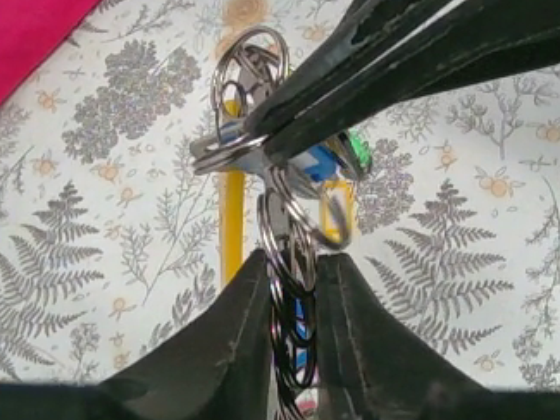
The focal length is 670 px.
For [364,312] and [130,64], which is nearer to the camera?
[364,312]

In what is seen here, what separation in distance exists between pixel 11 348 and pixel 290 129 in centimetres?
45.7

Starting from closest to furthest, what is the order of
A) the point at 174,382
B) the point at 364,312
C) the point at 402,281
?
the point at 174,382
the point at 364,312
the point at 402,281

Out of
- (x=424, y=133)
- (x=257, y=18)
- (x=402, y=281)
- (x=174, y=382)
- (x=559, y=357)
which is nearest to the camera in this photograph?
(x=174, y=382)

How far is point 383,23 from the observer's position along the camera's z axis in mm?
108

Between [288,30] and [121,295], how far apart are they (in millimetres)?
252

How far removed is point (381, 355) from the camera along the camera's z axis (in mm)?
87

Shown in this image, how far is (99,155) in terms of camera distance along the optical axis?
0.55m

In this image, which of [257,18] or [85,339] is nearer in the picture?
[85,339]

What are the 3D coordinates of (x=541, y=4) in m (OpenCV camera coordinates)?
(0.040, -0.032, 0.099)

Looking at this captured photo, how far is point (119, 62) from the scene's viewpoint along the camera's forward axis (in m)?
0.58

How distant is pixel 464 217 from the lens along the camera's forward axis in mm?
473

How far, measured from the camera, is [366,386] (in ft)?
0.25

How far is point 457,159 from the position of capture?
48.8 cm

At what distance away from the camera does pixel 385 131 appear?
1.664 ft

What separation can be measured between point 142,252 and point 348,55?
0.42m

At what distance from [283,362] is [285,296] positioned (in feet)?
0.04

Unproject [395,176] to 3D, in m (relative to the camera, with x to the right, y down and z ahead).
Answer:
(0.086, -0.025, 0.494)

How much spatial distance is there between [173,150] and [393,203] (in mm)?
181

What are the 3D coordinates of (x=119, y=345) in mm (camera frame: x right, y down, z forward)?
(-116, 98, 497)

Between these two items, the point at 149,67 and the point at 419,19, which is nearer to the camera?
the point at 419,19

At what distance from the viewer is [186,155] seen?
53.6 centimetres

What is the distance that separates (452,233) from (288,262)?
0.36 m
